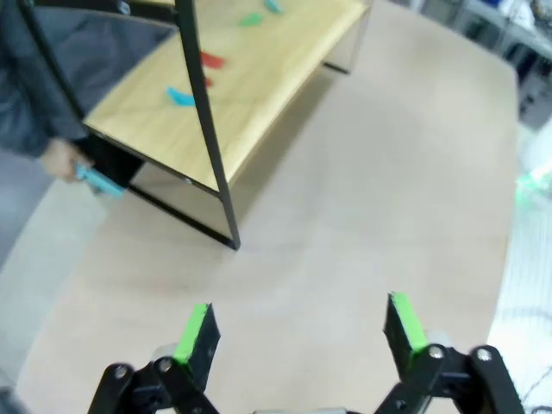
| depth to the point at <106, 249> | 405 millimeters |
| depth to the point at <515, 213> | 626 millimeters |
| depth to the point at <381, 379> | 349 millimeters |
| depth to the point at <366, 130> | 506 millimeters |
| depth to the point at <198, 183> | 275 millimeters |
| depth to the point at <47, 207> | 1339 millimeters |
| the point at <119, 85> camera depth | 320 millimeters |
